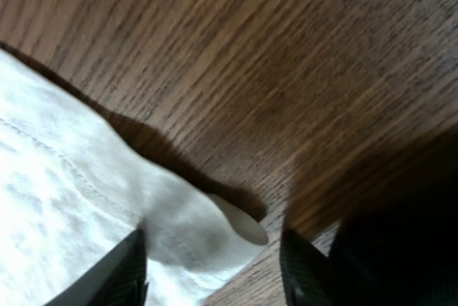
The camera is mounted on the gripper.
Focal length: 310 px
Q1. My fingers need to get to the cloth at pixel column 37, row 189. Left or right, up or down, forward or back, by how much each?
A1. 6.0 cm left, 1.1 cm up, 1.3 cm forward.

